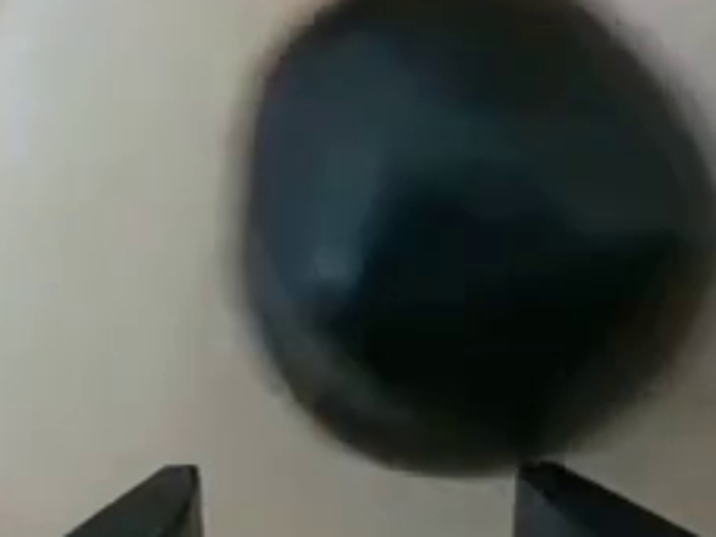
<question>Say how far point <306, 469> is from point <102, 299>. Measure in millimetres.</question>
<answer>roughly 44 mm</answer>
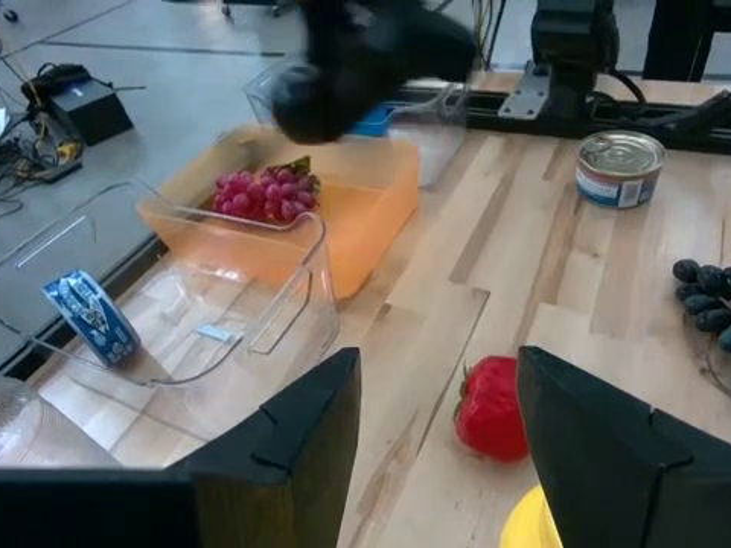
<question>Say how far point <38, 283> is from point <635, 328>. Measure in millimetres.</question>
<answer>roughly 513 mm</answer>
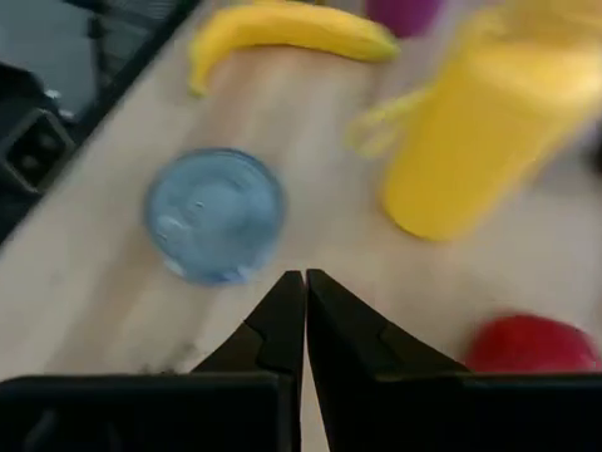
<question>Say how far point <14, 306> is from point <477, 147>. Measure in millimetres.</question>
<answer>roughly 273 mm</answer>
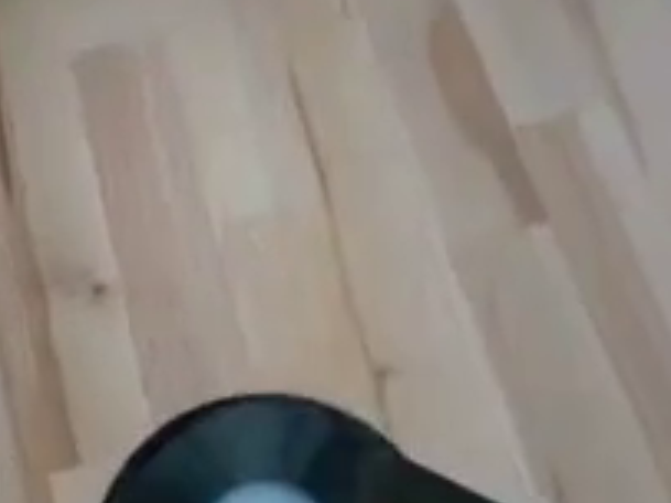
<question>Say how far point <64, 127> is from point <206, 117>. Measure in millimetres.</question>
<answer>roughly 64 mm</answer>
